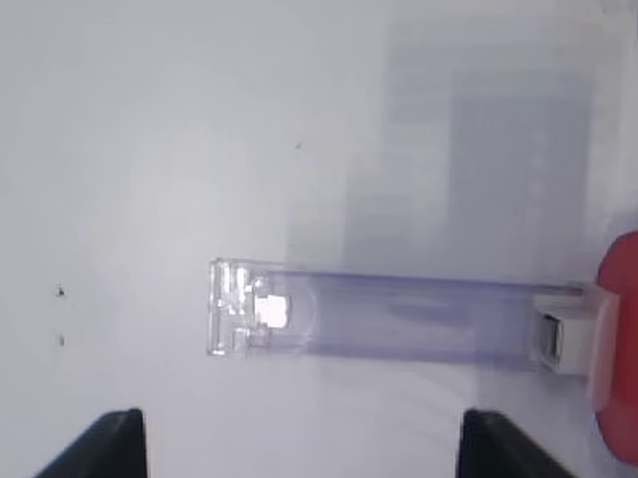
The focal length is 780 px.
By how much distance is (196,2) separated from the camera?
30.3cm

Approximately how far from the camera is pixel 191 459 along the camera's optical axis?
1.059ft

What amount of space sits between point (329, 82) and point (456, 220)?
73 millimetres

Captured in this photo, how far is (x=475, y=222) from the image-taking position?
309 mm

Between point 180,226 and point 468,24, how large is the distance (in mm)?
135

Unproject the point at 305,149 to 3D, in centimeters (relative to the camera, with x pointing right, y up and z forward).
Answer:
(-0.5, 3.5, 30.7)

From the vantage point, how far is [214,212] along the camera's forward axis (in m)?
0.311

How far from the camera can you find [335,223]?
31.0 cm

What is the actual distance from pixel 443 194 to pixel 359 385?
83 millimetres

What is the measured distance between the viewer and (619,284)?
26.9 cm

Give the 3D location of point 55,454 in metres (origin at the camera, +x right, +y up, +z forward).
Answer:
(-0.110, -0.090, 0.325)

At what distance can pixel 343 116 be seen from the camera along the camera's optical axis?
30.6cm

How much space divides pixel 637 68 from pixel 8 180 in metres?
0.246

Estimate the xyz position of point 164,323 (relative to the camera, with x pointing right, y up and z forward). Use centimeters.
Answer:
(-6.3, -3.4, 31.7)

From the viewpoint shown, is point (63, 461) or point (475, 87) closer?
point (63, 461)

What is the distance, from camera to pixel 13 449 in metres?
0.325

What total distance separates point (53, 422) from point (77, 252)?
72 mm

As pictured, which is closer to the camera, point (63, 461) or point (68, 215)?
point (63, 461)

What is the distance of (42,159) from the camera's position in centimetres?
31.1

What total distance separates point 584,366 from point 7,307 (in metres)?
0.223
